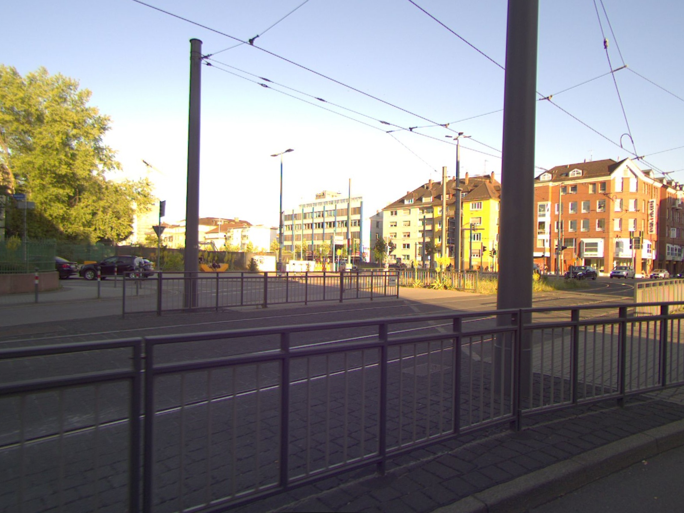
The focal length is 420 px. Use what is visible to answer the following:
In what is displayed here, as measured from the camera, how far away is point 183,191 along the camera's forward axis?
10.0 m

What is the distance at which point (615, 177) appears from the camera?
76.1m

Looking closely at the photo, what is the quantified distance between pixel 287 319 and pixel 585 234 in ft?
272

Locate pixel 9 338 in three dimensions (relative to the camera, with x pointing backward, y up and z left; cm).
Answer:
(-640, -125, 527)

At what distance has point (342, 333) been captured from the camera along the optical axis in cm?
758

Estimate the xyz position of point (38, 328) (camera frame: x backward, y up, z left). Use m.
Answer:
(-7.07, -1.21, 5.30)

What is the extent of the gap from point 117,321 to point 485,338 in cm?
691

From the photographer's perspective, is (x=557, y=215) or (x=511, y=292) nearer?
(x=511, y=292)

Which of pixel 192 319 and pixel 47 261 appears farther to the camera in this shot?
pixel 47 261

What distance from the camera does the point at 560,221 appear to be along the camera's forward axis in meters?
81.1

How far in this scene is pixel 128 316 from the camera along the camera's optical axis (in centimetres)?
871

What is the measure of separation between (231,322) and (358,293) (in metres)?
7.84

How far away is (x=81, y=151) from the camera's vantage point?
45.3 meters

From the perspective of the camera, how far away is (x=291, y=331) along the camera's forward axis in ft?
24.8

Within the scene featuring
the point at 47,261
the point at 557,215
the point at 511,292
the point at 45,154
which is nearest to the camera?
the point at 511,292

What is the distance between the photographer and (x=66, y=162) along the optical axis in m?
45.9

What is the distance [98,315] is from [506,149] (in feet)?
27.0

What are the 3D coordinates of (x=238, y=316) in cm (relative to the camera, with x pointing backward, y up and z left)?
(-920, -128, 230)

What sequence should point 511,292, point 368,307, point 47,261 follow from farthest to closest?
point 47,261
point 368,307
point 511,292

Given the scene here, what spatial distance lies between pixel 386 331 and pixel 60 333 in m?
5.77

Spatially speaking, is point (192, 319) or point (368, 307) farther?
point (368, 307)

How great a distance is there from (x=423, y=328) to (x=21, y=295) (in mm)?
12196

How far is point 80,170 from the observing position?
44.1 m
